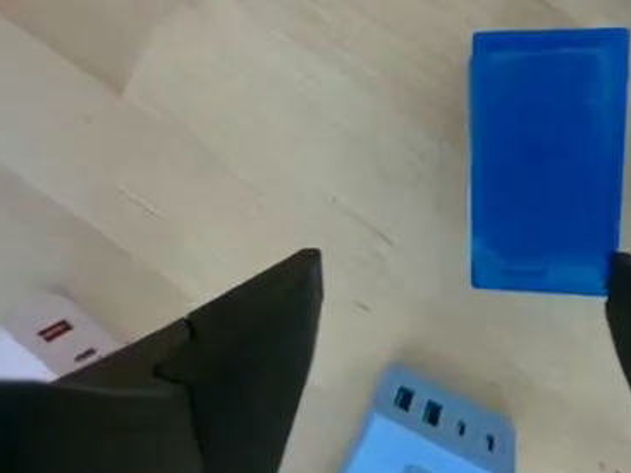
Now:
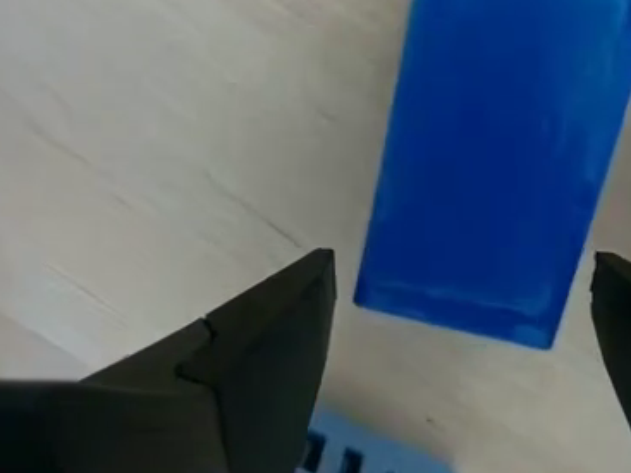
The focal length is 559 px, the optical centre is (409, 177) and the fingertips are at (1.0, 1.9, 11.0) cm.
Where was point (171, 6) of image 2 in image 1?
[311, 79]
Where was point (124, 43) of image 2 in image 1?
[279, 105]
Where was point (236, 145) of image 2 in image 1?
[354, 175]
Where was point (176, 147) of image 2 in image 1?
[312, 176]
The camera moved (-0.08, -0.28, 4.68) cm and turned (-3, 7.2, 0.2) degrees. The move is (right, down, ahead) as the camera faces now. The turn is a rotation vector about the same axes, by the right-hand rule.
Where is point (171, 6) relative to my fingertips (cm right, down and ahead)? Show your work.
Same point in image 1: (311, 79)
Lens distortion: small
With the camera's turn undone = (311, 79) rotated by (3, -7.2, -0.2) degrees = (235, 45)
Shift in x = 235 − 171 = 64 px
Pixels from centre = 235 − 409 = -174 px
Depth = (focal length × move right − pixels from centre × move ahead) / shift = (559 × (-0.08) − (-174) × 4.68) / 64 = (-44.72 − (-814.32)) / 64 = 769.6 / 64 = 12.0 cm
Right of the camera = (x − centre x) × depth / focal length = (171 − 409) × 12.0 / 559 = -5.1 cm
Down from the camera = (y − centre y) × depth / focal length = (6 − 177) × 12.0 / 559 = -3.7 cm
Offset = (right, down, depth) − fingertips = (-5.1, -3.7, 12.0) − (1.0, 1.9, 11.0) = (-6.1, -5.6, 1.0) cm
Between the fingers? no
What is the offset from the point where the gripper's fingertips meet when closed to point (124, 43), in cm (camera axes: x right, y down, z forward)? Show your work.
Same point in image 1: (279, 105)
Lens distortion: small
With the camera's turn undone = (279, 105) rotated by (3, -7.2, -0.2) degrees = (201, 72)
Shift in x = 201 − 124 = 77 px
Pixels from centre = 201 − 409 = -208 px
Depth = (focal length × move right − pixels from centre × move ahead) / shift = (559 × (-0.08) − (-208) × 4.68) / 77 = (-44.72 − (-973.44)) / 77 = 928.72 / 77 = 12.1 cm
Right of the camera = (x − centre x) × depth / focal length = (124 − 409) × 12.1 / 559 = -6.2 cm
Down from the camera = (y − centre y) × depth / focal length = (43 − 177) × 12.1 / 559 = -2.9 cm
Offset = (right, down, depth) − fingertips = (-6.2, -2.9, 12.1) − (1.0, 1.9, 11.0) = (-7.2, -4.8, 1.1) cm
Between the fingers? no
